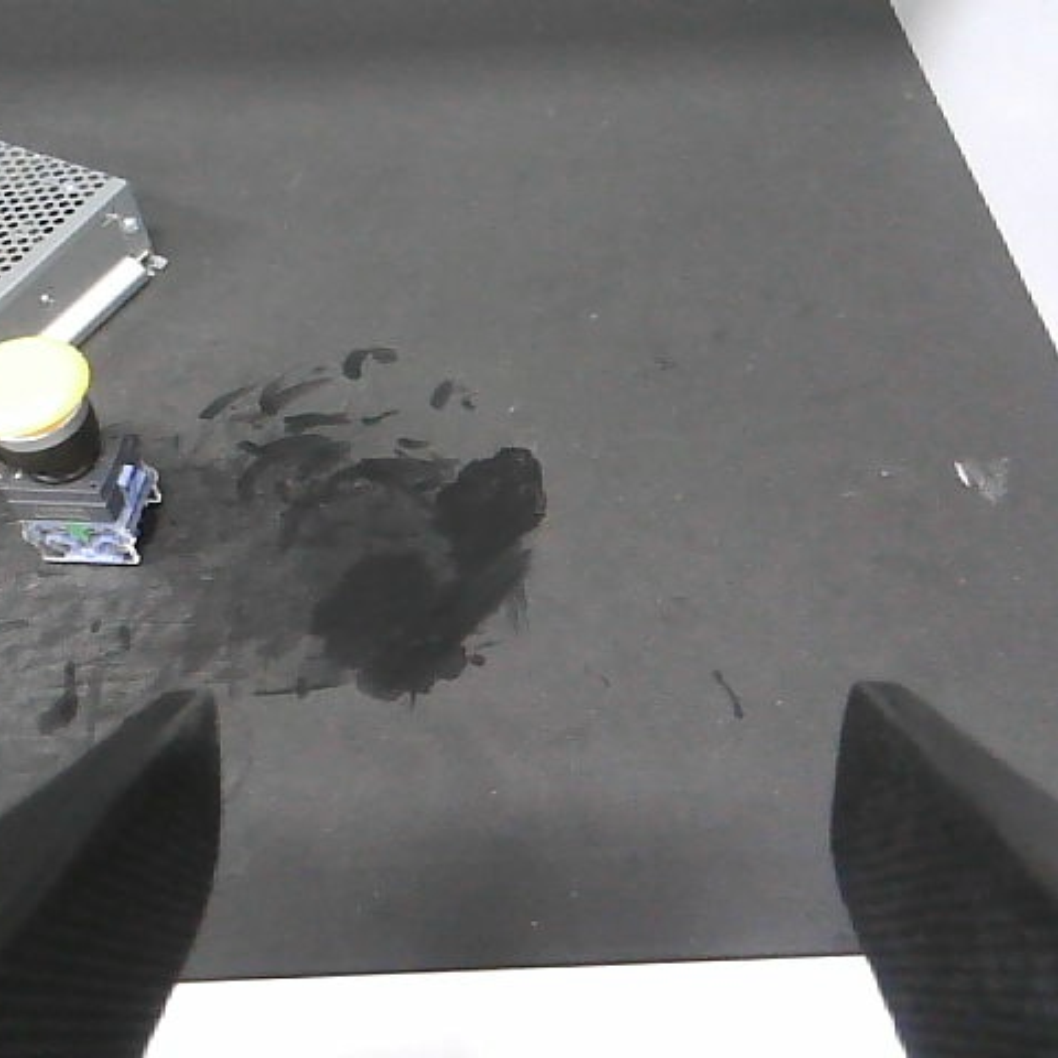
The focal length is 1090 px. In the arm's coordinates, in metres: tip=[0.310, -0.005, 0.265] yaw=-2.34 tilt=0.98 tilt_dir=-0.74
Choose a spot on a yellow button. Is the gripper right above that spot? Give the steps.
Yellow button: at (25, 384)
Where the gripper would land: (546, 1031)
Offset right in the picture ≈ -0.151 m
Offset up in the picture ≈ 0.167 m
Picture right, in the arm's axes = (cos(yaw), sin(yaw)) = (cos(-2.34), sin(-2.34)) = (-0.696, -0.718)
Picture up, in the arm's axes = (-sin(yaw), cos(yaw)) = (0.718, -0.696)
Move = offset right · picture right + offset up · picture up = -0.151 · (-0.696, -0.718) + 0.167 · (0.718, -0.696) = (0.225, -0.008) m
Goal = tip + move = (0.310, -0.005) + (0.225, -0.008) = (0.535, -0.013) m
Distance to move = √(0.225² + (-0.008)²) = 0.225 m
Lined up (within 0.02 m)? 0.225 ≥ 0.02, so no
